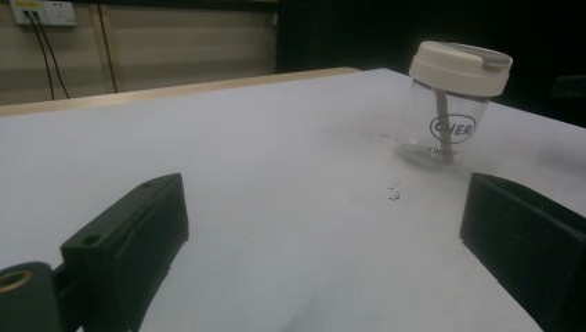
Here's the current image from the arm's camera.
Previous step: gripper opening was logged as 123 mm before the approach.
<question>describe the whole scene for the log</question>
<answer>A clear plastic cup with a cream lid and dark lettering stands on a white tabletop, toward the right. Two dark gripper jaws are open in the foreground. Behind the table there's a beige wall with a power outlet and cables at the left, and a dark area at the right.</answer>
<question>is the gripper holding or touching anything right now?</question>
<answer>No, the jaws are open with nothing between them.</answer>
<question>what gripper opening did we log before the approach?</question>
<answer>123 mm</answer>
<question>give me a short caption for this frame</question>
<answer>Clear lidded cup on a white table</answer>
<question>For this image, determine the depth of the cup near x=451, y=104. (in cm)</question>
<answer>That's 27.9 cm.</answer>
